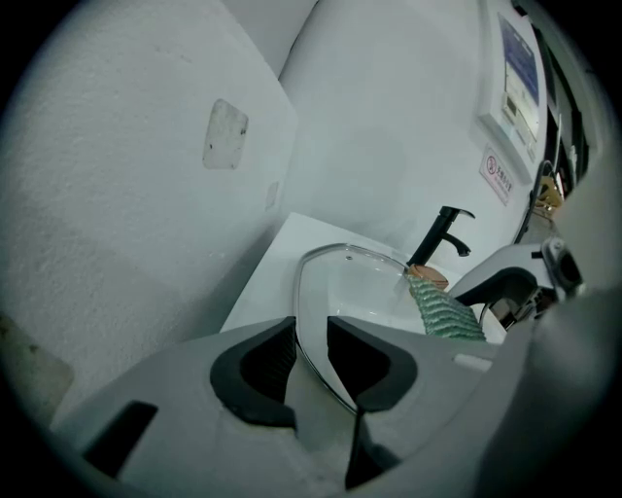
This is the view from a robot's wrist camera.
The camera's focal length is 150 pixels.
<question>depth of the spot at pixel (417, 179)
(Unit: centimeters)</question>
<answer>33.1</answer>
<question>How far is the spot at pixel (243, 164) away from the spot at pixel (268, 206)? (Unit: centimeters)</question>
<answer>14.7</answer>
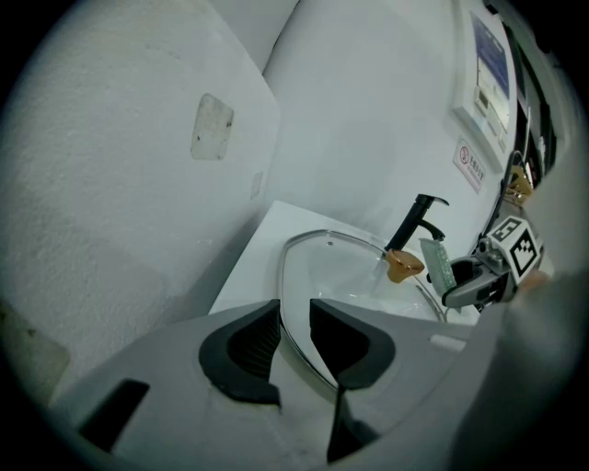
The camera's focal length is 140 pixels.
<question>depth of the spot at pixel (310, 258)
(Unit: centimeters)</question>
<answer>21.2</answer>
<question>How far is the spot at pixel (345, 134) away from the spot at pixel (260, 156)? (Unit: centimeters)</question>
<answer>22.8</answer>
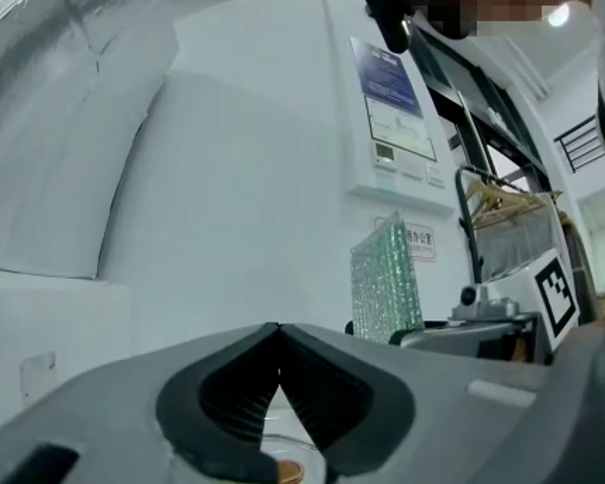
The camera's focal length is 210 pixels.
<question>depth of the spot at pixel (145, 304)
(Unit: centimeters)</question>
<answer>36.3</answer>
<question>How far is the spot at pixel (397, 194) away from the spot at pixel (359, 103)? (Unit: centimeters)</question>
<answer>34.8</answer>
